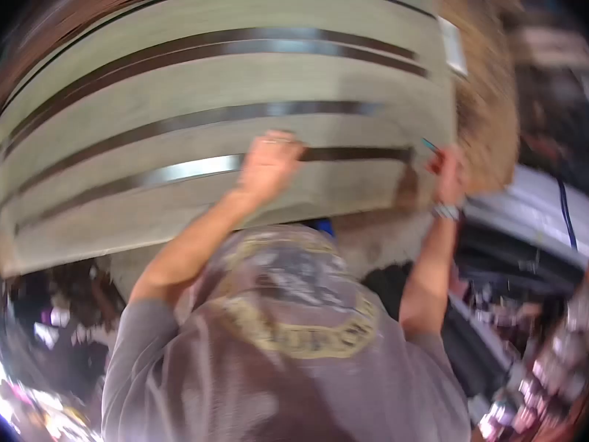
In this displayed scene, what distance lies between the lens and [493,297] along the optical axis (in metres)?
1.781

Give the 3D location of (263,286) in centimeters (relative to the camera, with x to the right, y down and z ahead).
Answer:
(-3.1, 6.6, 21.9)

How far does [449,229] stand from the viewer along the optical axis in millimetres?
346

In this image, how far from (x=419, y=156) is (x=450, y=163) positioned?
168 mm

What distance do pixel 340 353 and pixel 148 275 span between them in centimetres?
28.8

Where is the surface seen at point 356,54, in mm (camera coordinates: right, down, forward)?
(141, -381, 399)

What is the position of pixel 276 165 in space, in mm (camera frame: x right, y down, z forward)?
(-29, -92, 372)

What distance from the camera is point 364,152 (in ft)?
1.511

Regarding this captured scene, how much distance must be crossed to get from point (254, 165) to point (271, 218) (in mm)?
153

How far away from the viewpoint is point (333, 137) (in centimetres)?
43.0

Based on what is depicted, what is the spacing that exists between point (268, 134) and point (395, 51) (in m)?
0.409

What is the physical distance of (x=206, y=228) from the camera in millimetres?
357

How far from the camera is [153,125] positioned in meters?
0.370

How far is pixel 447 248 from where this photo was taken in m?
0.346

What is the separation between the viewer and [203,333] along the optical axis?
0.187 metres

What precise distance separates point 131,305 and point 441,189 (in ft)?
1.806

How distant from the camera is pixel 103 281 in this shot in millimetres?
1236
